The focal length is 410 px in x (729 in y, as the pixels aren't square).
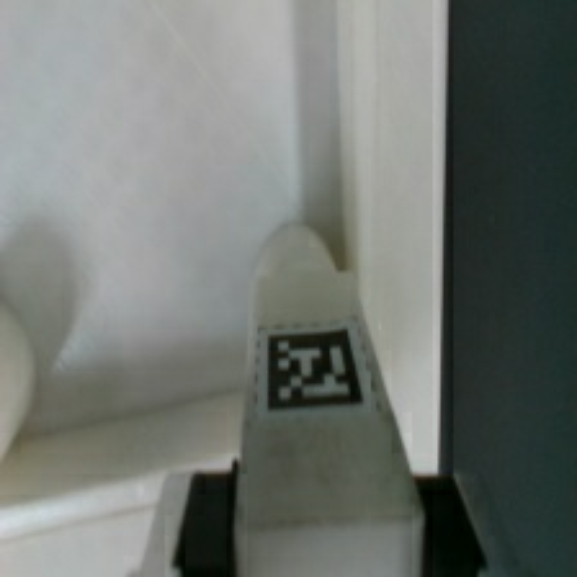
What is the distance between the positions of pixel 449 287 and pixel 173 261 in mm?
108

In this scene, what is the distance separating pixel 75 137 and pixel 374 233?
10.1cm

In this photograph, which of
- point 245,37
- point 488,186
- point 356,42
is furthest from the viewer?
point 488,186

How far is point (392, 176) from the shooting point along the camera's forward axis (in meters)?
0.123

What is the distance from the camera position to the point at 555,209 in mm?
162

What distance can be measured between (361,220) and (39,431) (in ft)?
0.427

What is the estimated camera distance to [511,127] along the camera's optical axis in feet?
0.503

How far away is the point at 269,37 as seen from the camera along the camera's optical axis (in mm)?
137

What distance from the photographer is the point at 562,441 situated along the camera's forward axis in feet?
0.602

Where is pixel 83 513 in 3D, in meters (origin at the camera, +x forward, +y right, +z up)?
(0.140, -0.071, -0.044)

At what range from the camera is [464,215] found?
0.520 feet

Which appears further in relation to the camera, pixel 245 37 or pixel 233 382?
pixel 233 382

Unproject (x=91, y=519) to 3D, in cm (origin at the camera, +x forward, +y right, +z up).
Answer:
(14.1, -6.9, -4.6)

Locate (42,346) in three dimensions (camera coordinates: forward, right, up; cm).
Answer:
(15.1, -9.2, -1.3)

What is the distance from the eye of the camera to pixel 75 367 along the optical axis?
0.504 ft

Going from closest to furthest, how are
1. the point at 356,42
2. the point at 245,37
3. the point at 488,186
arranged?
1. the point at 356,42
2. the point at 245,37
3. the point at 488,186

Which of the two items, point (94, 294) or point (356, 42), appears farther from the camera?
point (94, 294)

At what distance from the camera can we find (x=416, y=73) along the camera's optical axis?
0.117 metres

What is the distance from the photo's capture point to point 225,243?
15.0 centimetres

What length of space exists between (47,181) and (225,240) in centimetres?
6.1

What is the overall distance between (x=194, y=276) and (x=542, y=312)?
0.142 m

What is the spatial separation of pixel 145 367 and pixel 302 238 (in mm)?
67

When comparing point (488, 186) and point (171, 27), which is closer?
point (171, 27)
